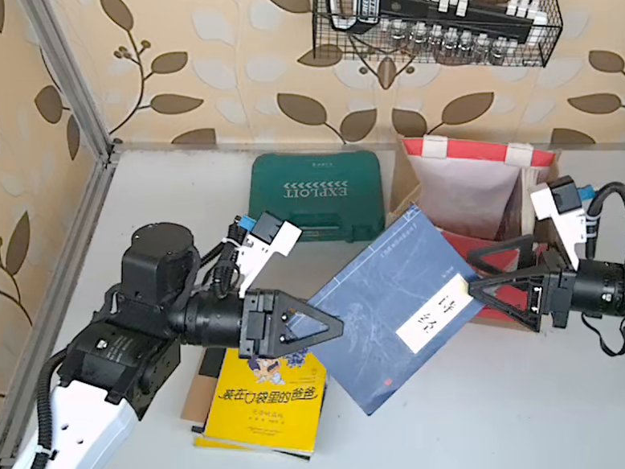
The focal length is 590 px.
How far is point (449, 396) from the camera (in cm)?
89.5
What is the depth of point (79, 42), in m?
1.080
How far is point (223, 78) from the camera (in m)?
1.124
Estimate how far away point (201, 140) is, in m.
1.241
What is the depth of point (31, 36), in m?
1.017
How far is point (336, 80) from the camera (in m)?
1.127
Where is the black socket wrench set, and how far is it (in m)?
(431, 10), 0.845 m
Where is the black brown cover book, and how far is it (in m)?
(197, 404), 0.791 m
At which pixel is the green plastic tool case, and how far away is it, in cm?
(337, 195), 107.8 cm
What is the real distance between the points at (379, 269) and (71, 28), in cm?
78.4
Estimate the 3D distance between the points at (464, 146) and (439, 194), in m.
0.113
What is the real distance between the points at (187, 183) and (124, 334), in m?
0.668
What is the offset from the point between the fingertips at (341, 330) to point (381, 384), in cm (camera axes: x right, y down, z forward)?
4.2, 5.5, -0.2
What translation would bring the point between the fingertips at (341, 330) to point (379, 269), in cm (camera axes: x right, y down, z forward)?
4.0, -6.2, 0.8
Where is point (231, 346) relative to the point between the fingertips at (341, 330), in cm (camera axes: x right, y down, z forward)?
-10.7, 1.0, -2.6
